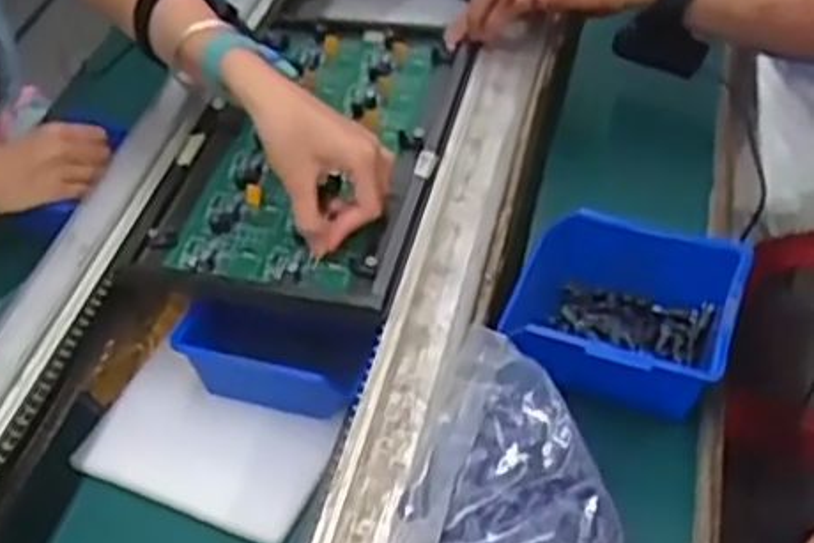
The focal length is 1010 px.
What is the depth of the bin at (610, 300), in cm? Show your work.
Opposite edges: (517, 283), (732, 336)
Physical size ≈ 13.7 cm
Size in pixels = √((732 − 517)² + (336 − 283)²) = 221 px
Depth = focal length × physical size / size in pixels = 1010 × 13.7 / 221 = 62.6 cm
